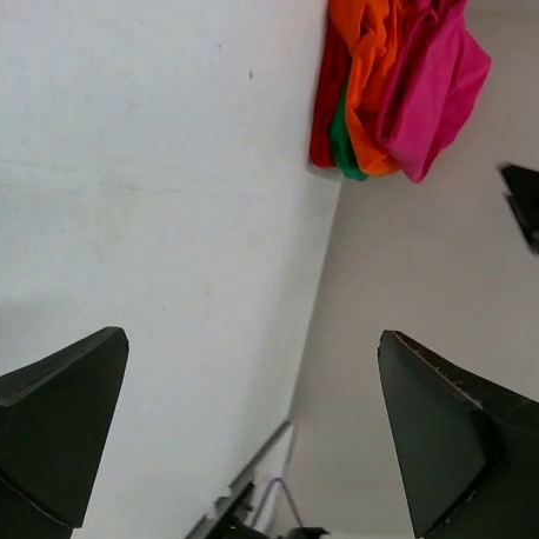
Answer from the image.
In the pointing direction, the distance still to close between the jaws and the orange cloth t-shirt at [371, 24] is forty-two centimetres.
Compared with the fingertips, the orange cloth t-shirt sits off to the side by eleven centimetres right.
